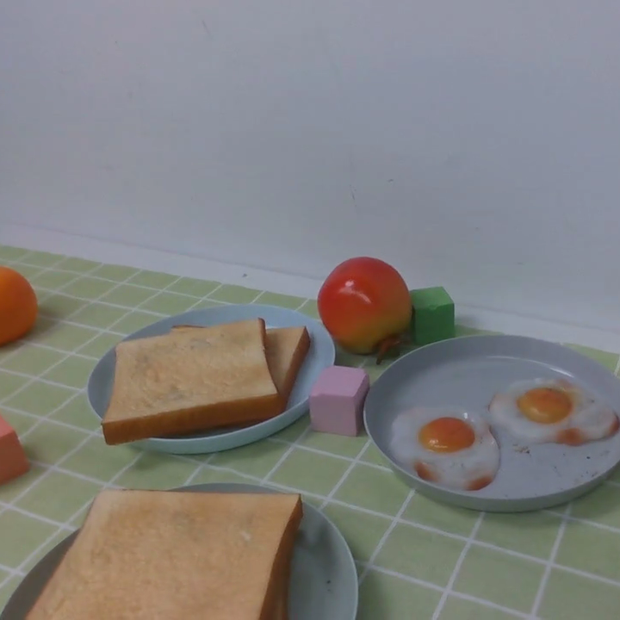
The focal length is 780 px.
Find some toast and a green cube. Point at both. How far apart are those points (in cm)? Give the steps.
Toast: at (179, 554), depth ≈ 40.5 cm
Green cube: at (431, 302), depth ≈ 64.0 cm
Difference across the image ≈ 19.6 cm
Depth difference = 64.0 - 40.5 = 23.5 cm
Distance = √(difference across the image² + depth difference²) = √(19.6² + 23.5²) = 30.6 cm
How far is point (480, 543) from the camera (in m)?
0.460
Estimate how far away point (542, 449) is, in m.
0.525
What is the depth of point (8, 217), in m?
0.917
